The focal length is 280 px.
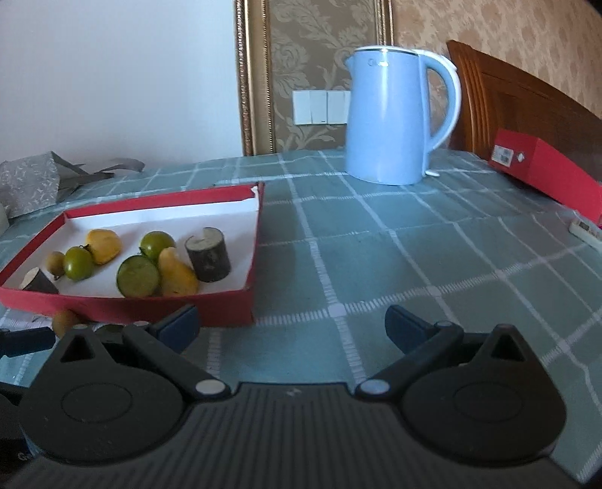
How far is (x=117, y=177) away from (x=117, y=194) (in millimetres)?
142

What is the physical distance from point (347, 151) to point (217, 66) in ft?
1.518

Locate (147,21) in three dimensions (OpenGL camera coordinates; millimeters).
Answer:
(-407, 608, -527)

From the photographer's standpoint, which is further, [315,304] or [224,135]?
[224,135]

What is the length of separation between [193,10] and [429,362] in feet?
2.860

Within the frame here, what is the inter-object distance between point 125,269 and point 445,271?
0.897 ft

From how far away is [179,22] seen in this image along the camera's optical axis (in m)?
0.555

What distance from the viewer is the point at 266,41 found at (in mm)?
554

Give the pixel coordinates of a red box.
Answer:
(546, 169)

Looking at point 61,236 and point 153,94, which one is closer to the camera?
point 61,236

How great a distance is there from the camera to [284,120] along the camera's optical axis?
66.7cm

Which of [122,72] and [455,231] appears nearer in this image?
[455,231]

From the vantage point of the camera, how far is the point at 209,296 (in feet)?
0.581

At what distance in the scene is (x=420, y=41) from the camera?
639 millimetres

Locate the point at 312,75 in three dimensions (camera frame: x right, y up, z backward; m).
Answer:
(0.049, 0.410, -0.622)

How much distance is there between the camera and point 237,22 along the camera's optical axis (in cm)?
51.4

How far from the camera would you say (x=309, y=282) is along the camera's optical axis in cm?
23.9

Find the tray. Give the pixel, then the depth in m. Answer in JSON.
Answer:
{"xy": [151, 309], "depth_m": 0.176}

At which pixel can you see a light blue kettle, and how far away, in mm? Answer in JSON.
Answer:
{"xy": [391, 117], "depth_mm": 403}

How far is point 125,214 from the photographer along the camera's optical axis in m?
0.339
